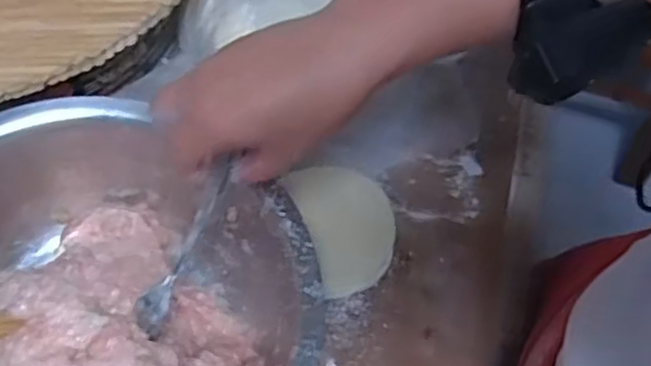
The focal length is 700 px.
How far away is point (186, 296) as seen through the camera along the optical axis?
1.601ft

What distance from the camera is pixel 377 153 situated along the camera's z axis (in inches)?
22.57

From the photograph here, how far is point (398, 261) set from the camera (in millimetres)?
531

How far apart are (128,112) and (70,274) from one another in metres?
0.113

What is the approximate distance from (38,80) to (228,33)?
152mm

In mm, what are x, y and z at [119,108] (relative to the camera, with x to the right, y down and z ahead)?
(-136, -48, 454)

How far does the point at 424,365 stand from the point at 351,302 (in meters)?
0.068

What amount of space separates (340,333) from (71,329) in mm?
189

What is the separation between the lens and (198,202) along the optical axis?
0.506 m

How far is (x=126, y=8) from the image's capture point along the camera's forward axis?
0.486 meters

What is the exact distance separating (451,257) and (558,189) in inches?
6.32

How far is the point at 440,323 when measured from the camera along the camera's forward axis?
519mm

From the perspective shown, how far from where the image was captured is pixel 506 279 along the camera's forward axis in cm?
56.7

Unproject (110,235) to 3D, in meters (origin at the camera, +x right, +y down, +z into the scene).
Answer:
(-0.152, 0.037, 0.483)

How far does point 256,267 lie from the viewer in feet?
1.549

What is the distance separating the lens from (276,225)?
1.415 feet

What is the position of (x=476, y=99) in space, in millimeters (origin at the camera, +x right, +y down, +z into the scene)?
(122, -67, 596)

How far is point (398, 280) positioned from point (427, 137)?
12.8 cm
